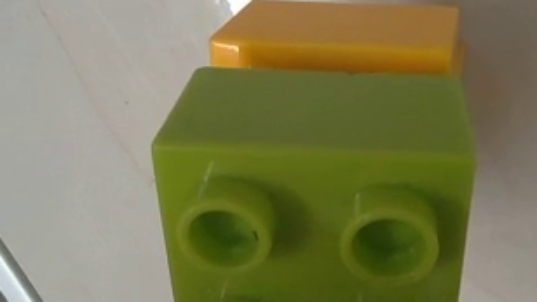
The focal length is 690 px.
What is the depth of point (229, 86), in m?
0.079
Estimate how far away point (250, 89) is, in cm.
7.8
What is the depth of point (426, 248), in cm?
6.8
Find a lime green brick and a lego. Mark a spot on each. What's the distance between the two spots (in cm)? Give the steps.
Lime green brick: pixel (316, 187), depth ≈ 6.9 cm
Lego: pixel (274, 34), depth ≈ 9.3 cm
Difference across the image ≈ 2.0 cm
Depth difference = 9.3 − 6.9 = 2.4 cm
Straight-line distance = √(difference across the image² + depth difference²) = √(2.0² + 2.4²) = 3.1 cm
